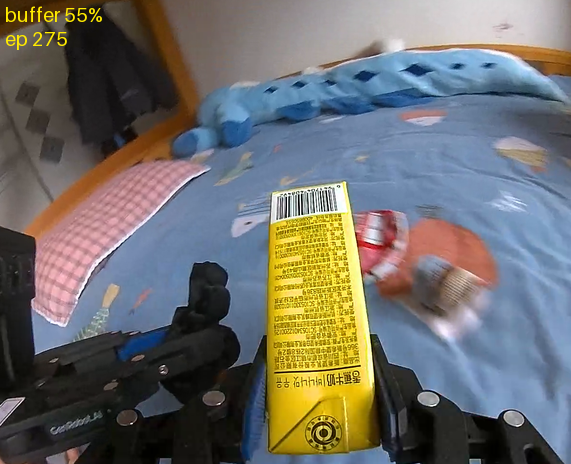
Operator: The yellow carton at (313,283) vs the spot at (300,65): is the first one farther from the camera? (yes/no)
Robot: no
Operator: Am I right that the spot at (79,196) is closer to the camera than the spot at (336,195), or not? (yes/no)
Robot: no
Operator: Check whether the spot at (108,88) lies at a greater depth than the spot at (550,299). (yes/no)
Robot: yes
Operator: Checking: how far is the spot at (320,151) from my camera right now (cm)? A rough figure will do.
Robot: The z-distance from the camera to the spot at (320,151) is 73 centimeters.
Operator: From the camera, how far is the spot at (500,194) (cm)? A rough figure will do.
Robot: The camera is separated from the spot at (500,194) by 34 centimeters.
